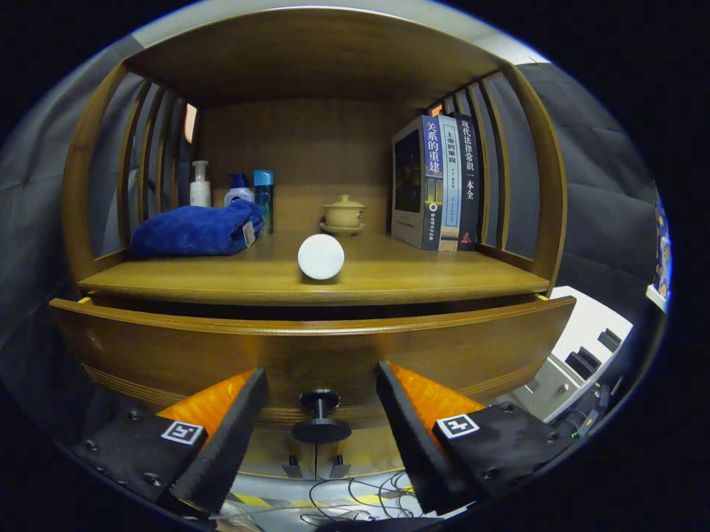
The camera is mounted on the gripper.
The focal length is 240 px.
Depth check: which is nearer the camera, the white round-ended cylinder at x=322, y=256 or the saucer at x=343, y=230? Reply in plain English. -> In this photo, of the white round-ended cylinder at x=322, y=256 and the saucer at x=343, y=230, the one closer to the camera is the white round-ended cylinder.
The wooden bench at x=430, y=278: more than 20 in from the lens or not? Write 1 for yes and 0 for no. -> 0
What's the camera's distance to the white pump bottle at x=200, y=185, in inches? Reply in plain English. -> From the lens, the white pump bottle at x=200, y=185 is about 16.4 in away.
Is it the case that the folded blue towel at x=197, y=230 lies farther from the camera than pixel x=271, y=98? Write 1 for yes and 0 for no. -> 0
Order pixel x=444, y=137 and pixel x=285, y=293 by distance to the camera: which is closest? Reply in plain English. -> Between pixel x=444, y=137 and pixel x=285, y=293, the lens is nearest to pixel x=285, y=293.
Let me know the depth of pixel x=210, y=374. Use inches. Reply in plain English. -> The range from the camera to pixel x=210, y=374 is 4.7 in.
